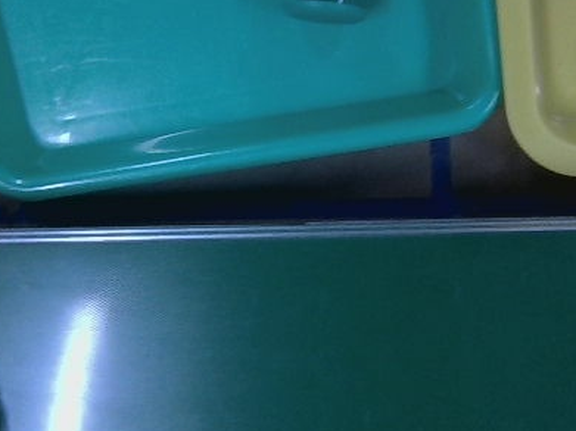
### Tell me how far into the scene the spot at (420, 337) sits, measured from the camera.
approx. 11.1 inches

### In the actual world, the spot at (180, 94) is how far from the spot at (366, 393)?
approx. 6.5 inches

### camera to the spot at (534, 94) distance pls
approx. 11.6 inches

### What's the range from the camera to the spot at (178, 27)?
approx. 13.0 inches

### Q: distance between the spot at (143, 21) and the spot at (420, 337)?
approx. 7.6 inches

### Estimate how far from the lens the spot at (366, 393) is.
approx. 11.3 inches

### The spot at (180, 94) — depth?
approx. 13.2 inches

